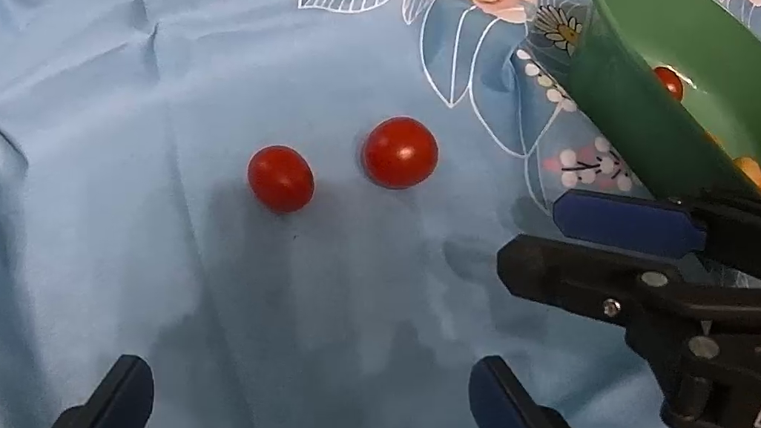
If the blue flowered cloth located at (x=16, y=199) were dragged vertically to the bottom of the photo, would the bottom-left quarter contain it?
Yes.

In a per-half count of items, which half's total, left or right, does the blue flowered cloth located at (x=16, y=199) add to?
Left.

